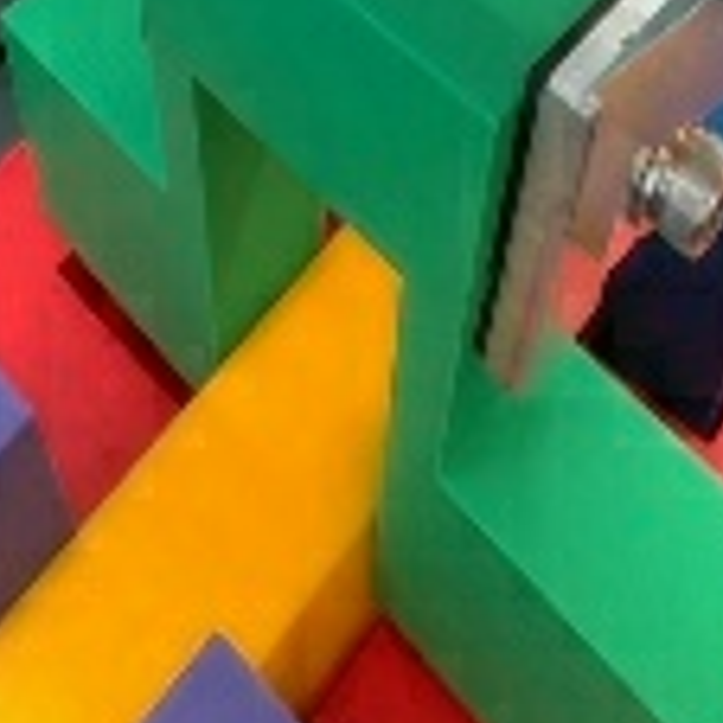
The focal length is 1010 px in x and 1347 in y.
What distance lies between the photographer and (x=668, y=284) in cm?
19.8

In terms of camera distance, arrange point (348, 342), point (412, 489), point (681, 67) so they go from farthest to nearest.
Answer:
point (348, 342), point (412, 489), point (681, 67)

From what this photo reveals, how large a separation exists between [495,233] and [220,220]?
0.07 metres

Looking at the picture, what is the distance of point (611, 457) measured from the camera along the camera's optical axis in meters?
0.16

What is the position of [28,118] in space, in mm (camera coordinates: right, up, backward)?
(-73, 40, -216)

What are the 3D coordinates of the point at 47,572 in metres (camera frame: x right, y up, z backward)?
(-0.054, -0.027, -0.169)

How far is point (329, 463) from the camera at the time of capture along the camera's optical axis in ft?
0.58

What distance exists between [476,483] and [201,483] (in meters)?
0.05

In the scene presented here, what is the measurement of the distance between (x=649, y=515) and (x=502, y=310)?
42mm

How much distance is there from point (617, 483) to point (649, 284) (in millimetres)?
51

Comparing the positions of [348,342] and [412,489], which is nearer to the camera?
[412,489]

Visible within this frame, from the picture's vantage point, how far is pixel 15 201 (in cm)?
24.3

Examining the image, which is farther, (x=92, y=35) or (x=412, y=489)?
(x=92, y=35)

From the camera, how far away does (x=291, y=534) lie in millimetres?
172

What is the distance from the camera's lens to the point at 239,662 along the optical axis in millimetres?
132

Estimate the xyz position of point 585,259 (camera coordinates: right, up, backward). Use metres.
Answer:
(0.028, 0.010, -0.128)

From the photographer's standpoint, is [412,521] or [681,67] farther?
[412,521]

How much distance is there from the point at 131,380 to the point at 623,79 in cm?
13.8

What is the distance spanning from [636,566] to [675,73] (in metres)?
0.07

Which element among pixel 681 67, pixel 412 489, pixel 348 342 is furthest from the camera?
pixel 348 342

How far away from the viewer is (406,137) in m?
0.12

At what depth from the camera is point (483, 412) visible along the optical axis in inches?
6.49

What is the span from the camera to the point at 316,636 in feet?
0.57
